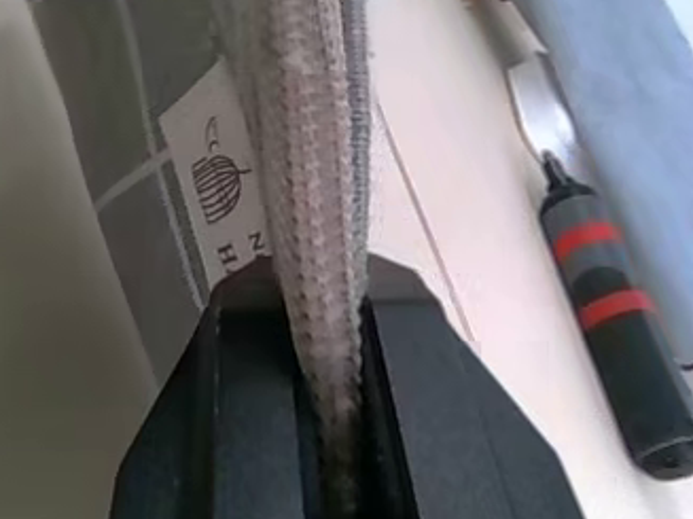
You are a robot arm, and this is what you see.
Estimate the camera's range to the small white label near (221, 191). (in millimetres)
110 millimetres
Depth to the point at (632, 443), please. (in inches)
15.4 inches
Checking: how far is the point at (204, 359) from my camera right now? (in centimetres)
6.7 centimetres
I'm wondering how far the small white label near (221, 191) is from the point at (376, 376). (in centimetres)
5.0 centimetres
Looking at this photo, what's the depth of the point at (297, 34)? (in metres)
0.066 metres
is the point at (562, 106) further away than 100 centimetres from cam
no
